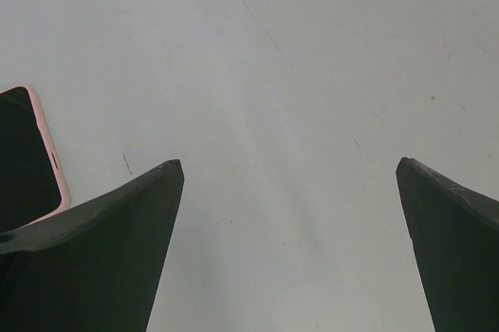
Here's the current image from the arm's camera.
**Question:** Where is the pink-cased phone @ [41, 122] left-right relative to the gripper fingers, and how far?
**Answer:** 262 millimetres to the left.

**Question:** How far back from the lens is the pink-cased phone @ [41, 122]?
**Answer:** ~384 millimetres.

